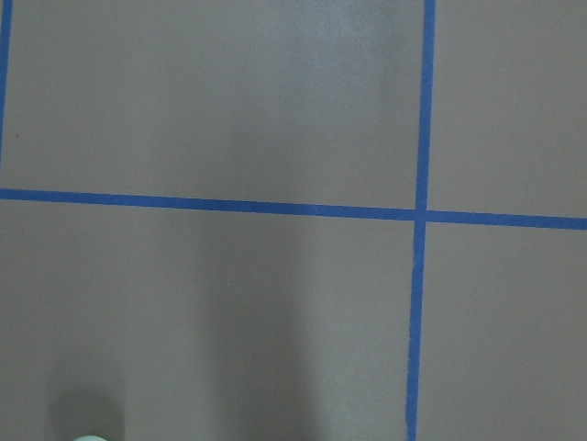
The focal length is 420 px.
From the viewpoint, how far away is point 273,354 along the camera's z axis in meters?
0.384

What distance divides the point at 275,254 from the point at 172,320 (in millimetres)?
113

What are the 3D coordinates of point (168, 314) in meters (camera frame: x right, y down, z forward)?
(-0.116, 0.088, 0.391)

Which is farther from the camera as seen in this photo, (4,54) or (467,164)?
(4,54)

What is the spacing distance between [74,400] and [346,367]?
256mm

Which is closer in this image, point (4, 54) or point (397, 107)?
point (397, 107)

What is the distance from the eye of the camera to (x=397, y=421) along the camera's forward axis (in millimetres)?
376

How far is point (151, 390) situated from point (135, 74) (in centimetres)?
29.4

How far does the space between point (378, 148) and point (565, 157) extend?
0.533 ft

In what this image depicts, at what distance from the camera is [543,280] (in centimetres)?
37.0

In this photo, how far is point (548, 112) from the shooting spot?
0.370 m

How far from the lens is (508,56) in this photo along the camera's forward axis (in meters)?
0.373

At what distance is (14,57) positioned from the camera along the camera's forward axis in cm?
40.5

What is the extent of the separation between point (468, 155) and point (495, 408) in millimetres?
224

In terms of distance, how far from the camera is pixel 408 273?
0.377 m

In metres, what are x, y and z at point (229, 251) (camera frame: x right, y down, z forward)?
(-0.059, 0.030, 0.388)

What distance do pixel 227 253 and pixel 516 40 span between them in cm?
31.9

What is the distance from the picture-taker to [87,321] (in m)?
0.396

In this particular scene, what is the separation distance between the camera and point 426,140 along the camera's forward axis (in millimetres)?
377

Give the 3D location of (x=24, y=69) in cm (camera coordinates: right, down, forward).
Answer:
(-25.8, -14.3, 40.4)
